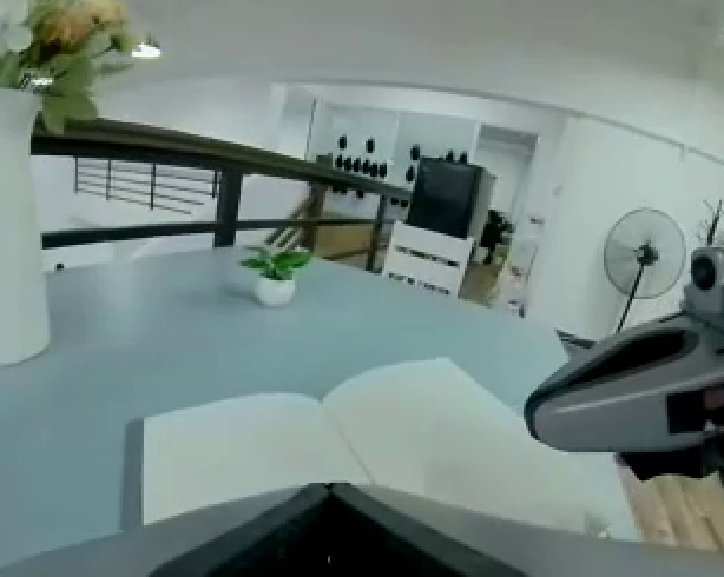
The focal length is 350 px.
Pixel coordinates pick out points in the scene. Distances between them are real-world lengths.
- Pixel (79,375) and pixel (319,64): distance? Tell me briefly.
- The Euclidean distance from pixel (79,375) to pixel (319,64) measures 4.43 meters.
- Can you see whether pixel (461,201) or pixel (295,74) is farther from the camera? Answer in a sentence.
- From the camera's viewpoint, the farther of pixel (461,201) and pixel (295,74) is pixel (295,74).
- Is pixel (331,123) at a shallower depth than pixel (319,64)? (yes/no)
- No
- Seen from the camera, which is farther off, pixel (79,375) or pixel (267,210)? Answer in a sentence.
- Measured from the camera, the farther of pixel (79,375) and pixel (267,210) is pixel (267,210).
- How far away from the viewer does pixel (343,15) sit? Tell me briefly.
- The distance from the camera to pixel (343,15) is 3.52 meters.
